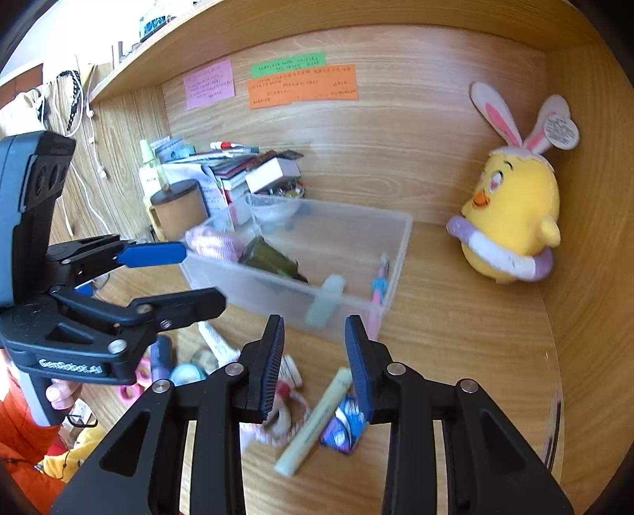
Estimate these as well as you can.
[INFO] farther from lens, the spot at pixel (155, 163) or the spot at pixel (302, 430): the spot at pixel (155, 163)
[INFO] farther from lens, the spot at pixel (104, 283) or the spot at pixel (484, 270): the spot at pixel (104, 283)
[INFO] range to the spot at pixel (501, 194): 20.8 cm
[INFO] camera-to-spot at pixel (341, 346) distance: 23.3 cm
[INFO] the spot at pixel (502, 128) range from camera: 22.0 cm
